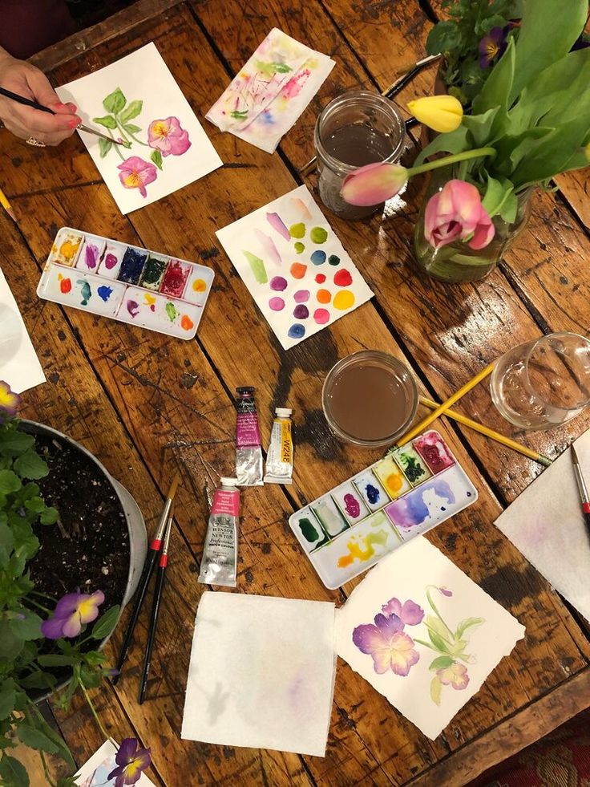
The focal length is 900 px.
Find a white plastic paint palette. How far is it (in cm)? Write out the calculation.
Location: (381, 508)
Opposite edges: (308, 556), (457, 461)
Size in pixels = √((457 - 308)² + (556 - 461)²) = 177 px
True size ≈ 16.3 cm
Distance = focal length × true size / size in pixels = 900 × 16.3 / 177 = 82.9 cm
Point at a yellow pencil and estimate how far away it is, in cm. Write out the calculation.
Location: (489, 433)
Opposite edges: (420, 398), (550, 464)
Size in pixels = √((550 - 420)² + (464 - 398)²) = 146 px
True size ≈ 13.5 cm
Distance = focal length × true size / size in pixels = 900 × 13.5 / 146 = 83.2 cm
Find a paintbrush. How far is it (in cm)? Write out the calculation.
Location: (146, 575)
Opposite edges: (114, 683), (178, 472)
Size in pixels = √((178 - 114)² + (683 - 472)²) = 220 px
True size ≈ 19.9 cm
Distance = focal length × true size / size in pixels = 900 × 19.9 / 220 = 81.4 cm
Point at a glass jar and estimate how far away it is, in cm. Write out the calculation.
Location: (355, 144)
Opposite edges: (329, 208), (374, 93)
Size in pixels = √((374 - 329)² + (208 - 93)²) = 123 px
True size ≈ 11.5 cm
Distance = focal length × true size / size in pixels = 900 × 11.5 / 123 = 84.1 cm
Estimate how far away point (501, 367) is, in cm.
84.5
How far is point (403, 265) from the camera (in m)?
0.860
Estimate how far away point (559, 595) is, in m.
0.819
